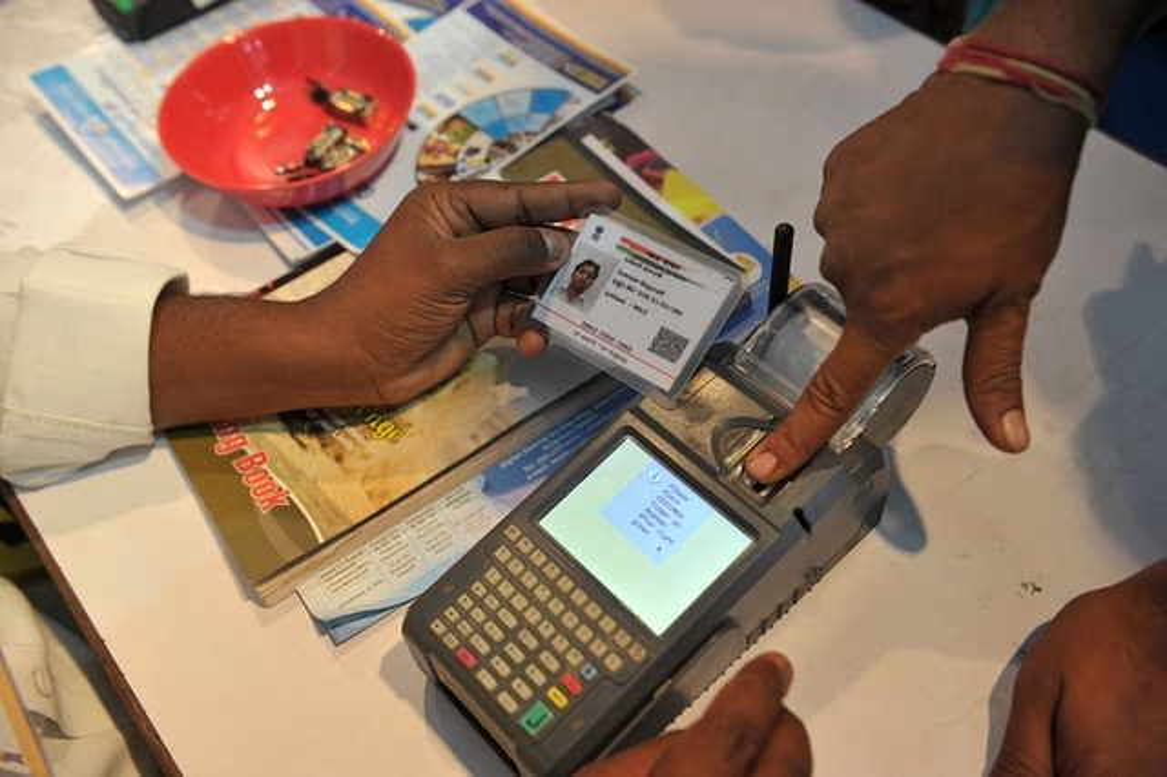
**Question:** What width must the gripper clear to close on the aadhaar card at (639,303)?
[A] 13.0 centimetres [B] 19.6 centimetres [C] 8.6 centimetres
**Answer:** C

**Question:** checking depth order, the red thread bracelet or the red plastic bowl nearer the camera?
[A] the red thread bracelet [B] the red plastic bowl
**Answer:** A

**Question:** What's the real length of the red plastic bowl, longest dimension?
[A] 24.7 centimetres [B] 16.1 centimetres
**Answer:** B

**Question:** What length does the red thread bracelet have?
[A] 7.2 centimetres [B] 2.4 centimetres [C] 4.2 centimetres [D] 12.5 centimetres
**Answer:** A

